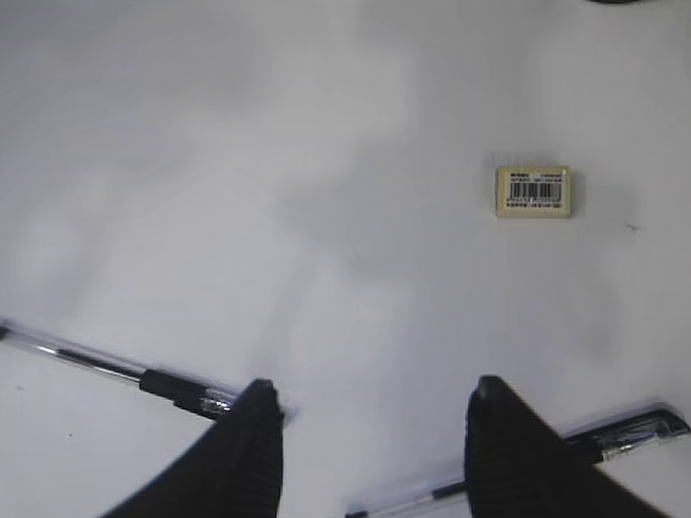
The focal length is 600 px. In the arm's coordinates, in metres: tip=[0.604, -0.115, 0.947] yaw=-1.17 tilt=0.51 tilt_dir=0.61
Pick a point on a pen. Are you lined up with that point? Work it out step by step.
Pen: at (656, 427)
Where the gripper would land: (403, 347)
Gap right in the picture: about 0.107 m
Gap up in the picture: about -0.034 m
Picture right, in the arm's axes = (cos(yaw), sin(yaw)) = (cos(-1.17), sin(-1.17)) = (0.390, -0.921)
Picture up, in the arm's axes = (-sin(yaw), cos(yaw)) = (0.921, 0.390)
Move = gap right * picture right + gap up * picture up = 0.107 * (0.390, -0.921) + (-0.034) * (0.921, 0.390) = (0.010, -0.112) m
Goal = tip + move = (0.604, -0.115) + (0.010, -0.112) = (0.614, -0.227) m
Length of the move = sqrt(0.010^2 + (-0.112)^2) = 0.112 m
Lined up (within 0.02 m)? 0.112 >= 0.02, so no
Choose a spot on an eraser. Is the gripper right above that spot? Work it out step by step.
Eraser: at (531, 191)
Where the gripper would land: (403, 347)
Gap right in the picture: about 0.060 m
Gap up in the picture: about 0.070 m
Picture right, in the arm's axes = (cos(yaw), sin(yaw)) = (cos(-1.17), sin(-1.17)) = (0.390, -0.921)
Picture up, in the arm's axes = (-sin(yaw), cos(yaw)) = (0.921, 0.390)
Move = gap right * picture right + gap up * picture up = 0.060 * (0.390, -0.921) + 0.070 * (0.921, 0.390) = (0.088, -0.028) m
Goal = tip + move = (0.604, -0.115) + (0.088, -0.028) = (0.692, -0.143) m
Length of the move = sqrt(0.088^2 + (-0.028)^2) = 0.092 m
Lined up (within 0.02 m)? 0.092 >= 0.02, so no
